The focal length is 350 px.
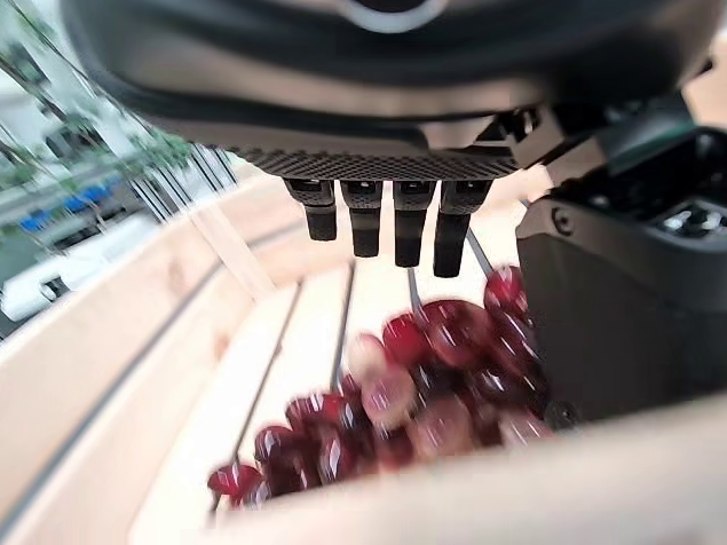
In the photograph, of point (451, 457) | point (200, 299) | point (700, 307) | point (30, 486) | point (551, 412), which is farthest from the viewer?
point (200, 299)

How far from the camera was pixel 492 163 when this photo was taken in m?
0.07

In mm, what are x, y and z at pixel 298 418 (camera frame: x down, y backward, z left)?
(78, -186, 35)

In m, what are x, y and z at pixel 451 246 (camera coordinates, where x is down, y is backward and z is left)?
(-0.011, -0.140, -0.036)

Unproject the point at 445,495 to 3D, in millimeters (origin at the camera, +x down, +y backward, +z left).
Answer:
(43, -65, -16)

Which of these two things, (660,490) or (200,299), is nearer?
(660,490)

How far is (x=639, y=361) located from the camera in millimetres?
60

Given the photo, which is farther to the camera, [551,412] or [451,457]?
[451,457]

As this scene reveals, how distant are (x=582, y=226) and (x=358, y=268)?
1.061 feet

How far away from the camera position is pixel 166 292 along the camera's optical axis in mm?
331

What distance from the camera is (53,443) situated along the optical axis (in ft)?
0.70

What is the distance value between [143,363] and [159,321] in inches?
1.62

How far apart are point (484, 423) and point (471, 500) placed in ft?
0.29

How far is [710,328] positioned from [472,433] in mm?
112

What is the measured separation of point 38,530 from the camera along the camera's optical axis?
7.44 inches

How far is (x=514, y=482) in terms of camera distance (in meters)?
0.06

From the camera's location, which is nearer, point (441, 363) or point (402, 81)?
point (402, 81)

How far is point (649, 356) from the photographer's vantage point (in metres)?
0.06

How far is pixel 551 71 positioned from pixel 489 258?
0.838 ft

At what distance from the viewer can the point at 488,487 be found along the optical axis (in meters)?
0.06

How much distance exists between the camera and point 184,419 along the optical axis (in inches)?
11.56

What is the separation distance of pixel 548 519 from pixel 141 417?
0.29 metres

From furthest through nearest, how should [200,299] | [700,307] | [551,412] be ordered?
[200,299], [551,412], [700,307]
